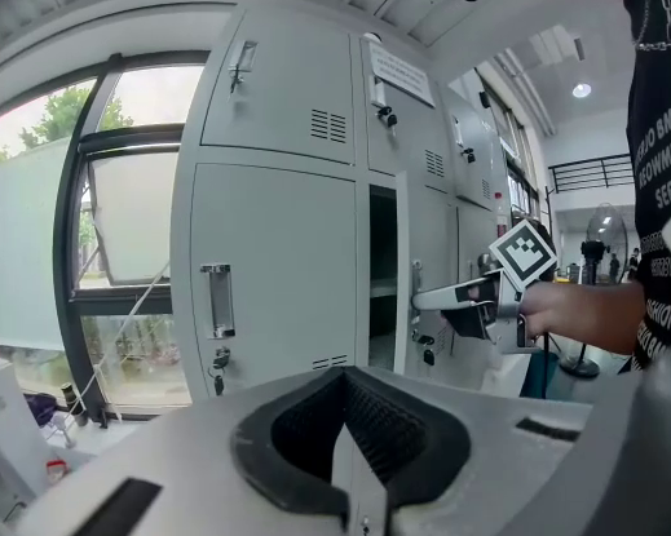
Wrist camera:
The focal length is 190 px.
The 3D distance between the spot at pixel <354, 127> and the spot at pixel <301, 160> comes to 14.3 centimetres.
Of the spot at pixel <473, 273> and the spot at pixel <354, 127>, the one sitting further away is the spot at pixel <473, 273>.
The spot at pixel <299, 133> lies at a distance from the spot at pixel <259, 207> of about 15.0 centimetres.
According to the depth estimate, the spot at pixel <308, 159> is 30.3 centimetres from the camera.
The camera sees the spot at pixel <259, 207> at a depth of 27.4 centimetres.
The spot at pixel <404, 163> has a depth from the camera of 38.9 centimetres.
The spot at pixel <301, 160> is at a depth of 29.8 centimetres.
